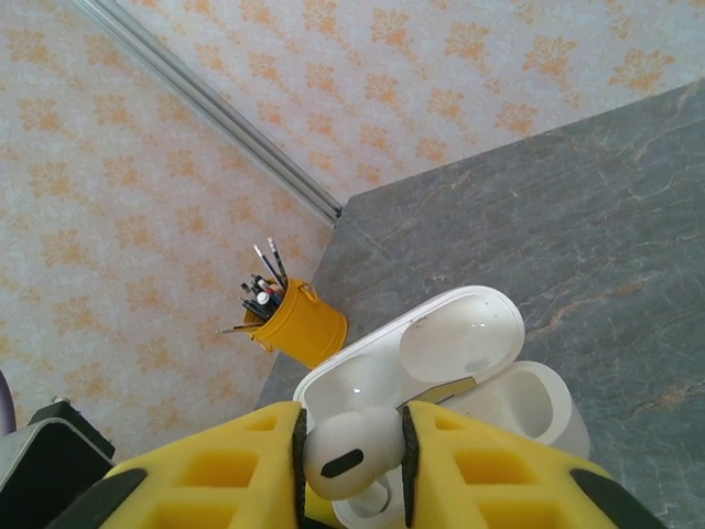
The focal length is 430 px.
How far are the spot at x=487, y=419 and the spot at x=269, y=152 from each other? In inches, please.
30.4 inches
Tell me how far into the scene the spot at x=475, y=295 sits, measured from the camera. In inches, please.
3.9 inches
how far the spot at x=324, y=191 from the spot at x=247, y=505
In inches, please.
33.0 inches
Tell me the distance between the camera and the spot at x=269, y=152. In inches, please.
31.7 inches
